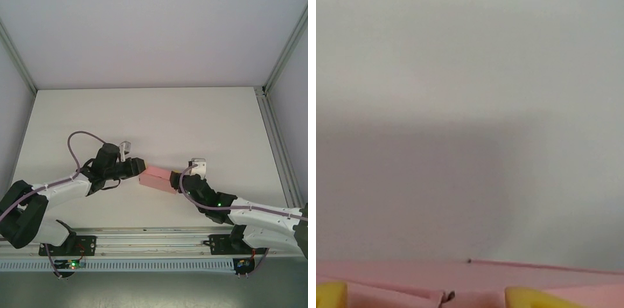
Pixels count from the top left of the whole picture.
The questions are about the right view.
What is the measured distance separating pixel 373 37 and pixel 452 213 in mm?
98

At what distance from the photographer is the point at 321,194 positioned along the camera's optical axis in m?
0.18

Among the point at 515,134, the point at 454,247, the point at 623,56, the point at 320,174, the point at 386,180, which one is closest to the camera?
the point at 320,174

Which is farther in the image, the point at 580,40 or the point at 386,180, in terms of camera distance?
the point at 580,40

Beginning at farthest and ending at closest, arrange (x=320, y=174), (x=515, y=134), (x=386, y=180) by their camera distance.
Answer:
(x=515, y=134), (x=386, y=180), (x=320, y=174)

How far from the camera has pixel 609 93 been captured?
453 millimetres

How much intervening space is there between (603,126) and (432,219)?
0.26 m

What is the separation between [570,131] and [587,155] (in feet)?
0.12

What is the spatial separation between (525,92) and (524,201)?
0.243 ft

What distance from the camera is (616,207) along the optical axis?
1.470ft

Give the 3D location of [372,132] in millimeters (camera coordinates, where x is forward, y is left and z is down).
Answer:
(202, 44, -10)

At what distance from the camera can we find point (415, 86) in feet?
0.75

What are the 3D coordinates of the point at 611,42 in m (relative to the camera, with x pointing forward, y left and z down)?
(0.468, -0.140, -0.111)

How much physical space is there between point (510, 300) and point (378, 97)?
0.458 ft

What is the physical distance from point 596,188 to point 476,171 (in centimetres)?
18.3

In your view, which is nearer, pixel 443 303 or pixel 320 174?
pixel 443 303

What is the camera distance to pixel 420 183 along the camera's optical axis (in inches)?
8.85

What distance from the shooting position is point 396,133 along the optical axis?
0.701 feet

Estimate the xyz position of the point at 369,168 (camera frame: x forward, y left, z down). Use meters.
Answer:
(0.199, 0.045, 0.006)

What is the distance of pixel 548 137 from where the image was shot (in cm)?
33.9

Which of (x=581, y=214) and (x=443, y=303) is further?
(x=581, y=214)

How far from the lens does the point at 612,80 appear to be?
18.29 inches

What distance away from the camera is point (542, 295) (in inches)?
3.44
